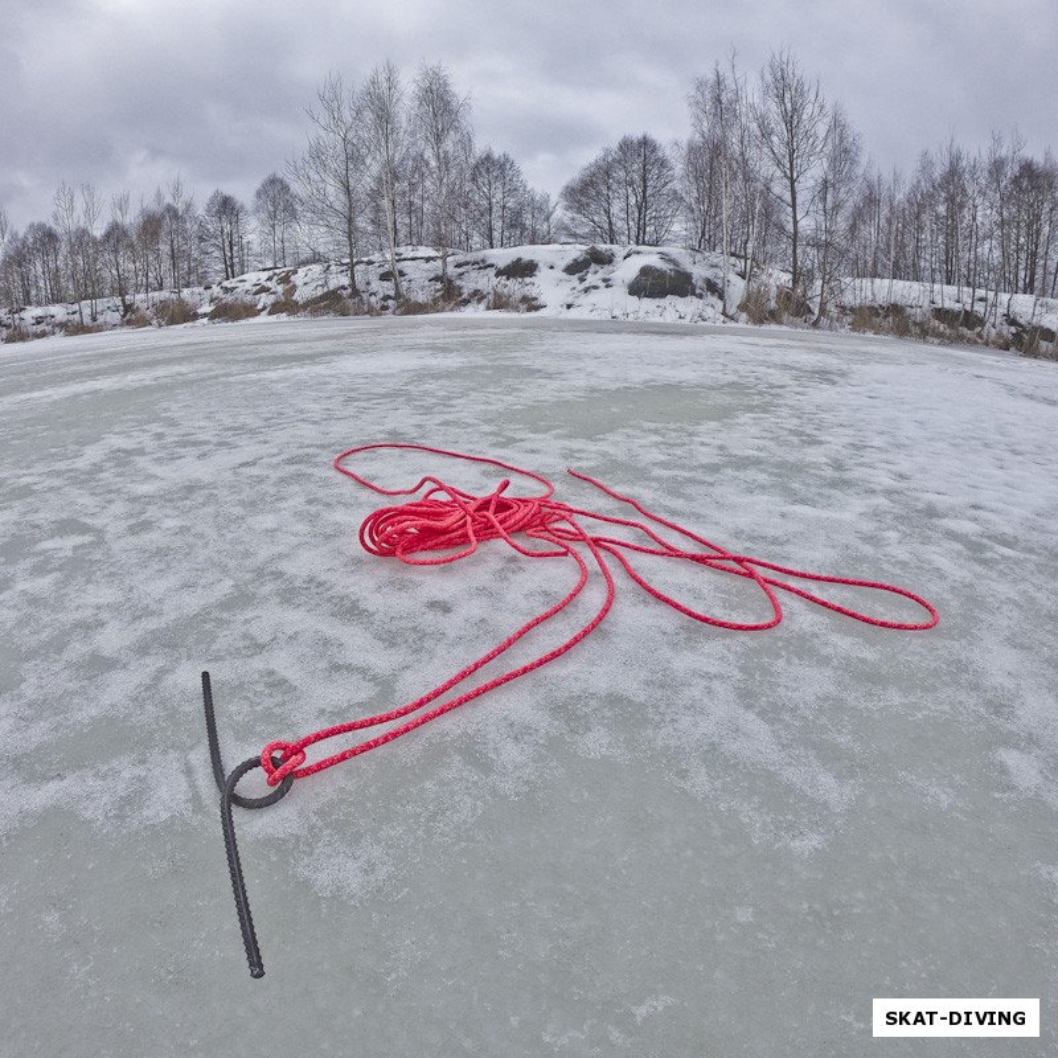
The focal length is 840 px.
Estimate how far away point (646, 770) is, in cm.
64.2
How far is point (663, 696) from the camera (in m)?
0.727
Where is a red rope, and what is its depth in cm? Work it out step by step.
Location: (562, 533)
Edges: (261, 755), (927, 602)
Apparent size = sqrt((927 - 261)^2 + (755 - 602)^2) = 683 px
Real size: about 85.0 cm
Distance = focal length * real size / apparent size = 840 * 85.0 / 683 = 104.5 cm
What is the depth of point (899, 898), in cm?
54.4
